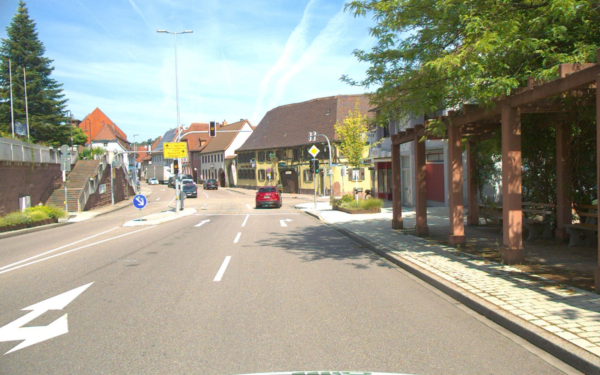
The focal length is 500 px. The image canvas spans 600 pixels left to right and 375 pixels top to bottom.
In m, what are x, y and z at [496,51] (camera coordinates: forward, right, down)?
(9.56, 3.62, -2.40)

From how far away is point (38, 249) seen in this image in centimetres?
1366

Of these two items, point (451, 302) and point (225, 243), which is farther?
point (225, 243)

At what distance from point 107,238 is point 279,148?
2197 inches

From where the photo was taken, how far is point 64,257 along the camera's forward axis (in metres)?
11.1

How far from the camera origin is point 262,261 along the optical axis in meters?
10.6

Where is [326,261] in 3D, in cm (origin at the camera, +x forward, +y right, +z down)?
(1067, 45, 155)

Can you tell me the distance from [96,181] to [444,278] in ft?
138

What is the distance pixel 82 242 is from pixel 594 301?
13.5 metres

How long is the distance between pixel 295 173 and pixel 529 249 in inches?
2318

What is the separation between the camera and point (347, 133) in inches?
1109

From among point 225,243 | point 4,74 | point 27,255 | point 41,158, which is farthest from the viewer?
point 4,74

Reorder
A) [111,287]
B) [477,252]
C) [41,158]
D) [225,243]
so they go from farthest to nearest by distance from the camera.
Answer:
[41,158] → [225,243] → [477,252] → [111,287]

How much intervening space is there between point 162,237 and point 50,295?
8.81m

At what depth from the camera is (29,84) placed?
4978 cm

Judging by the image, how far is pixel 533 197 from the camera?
1347 centimetres

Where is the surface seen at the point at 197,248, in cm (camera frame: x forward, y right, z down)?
(1290, -274, 155)

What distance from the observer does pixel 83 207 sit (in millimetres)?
39309

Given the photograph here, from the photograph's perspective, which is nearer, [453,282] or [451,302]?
[451,302]

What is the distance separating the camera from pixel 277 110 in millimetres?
76975

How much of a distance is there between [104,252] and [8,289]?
450cm

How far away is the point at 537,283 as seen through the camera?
7.20 meters
